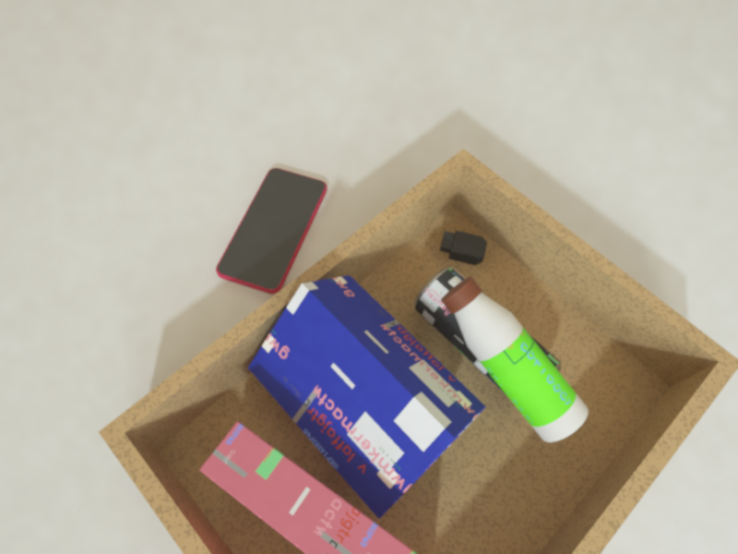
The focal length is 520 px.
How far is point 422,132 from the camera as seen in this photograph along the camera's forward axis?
2.053 ft

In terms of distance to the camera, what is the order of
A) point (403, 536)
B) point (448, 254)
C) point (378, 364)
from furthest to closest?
1. point (448, 254)
2. point (403, 536)
3. point (378, 364)

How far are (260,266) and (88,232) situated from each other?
19.0cm

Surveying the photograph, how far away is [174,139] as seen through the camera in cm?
61.0

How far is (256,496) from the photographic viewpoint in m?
0.347

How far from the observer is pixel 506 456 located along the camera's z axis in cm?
45.1

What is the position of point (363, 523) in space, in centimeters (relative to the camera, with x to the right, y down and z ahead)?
(-0.3, 16.0, 34.2)

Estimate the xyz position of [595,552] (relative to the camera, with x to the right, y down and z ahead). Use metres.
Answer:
(0.153, 0.186, 0.354)

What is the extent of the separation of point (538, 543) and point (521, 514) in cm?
2.3

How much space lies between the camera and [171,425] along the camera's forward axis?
0.432 metres

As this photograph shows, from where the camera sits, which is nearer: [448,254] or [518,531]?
[518,531]

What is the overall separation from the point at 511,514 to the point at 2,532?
1.340ft

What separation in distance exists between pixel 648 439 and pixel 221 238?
0.432 metres

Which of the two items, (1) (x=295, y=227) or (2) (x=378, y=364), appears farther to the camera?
(1) (x=295, y=227)

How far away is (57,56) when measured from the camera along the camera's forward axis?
66.9 centimetres

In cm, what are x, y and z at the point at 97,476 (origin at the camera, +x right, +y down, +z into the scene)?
(-22.7, 16.7, 43.8)

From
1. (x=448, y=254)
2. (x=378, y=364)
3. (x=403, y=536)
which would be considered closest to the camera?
(x=378, y=364)

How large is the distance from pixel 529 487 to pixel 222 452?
0.254 metres

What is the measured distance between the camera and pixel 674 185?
599 millimetres

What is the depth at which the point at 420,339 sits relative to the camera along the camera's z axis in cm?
49.9

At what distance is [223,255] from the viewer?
531 millimetres

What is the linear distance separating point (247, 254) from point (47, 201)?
233 mm
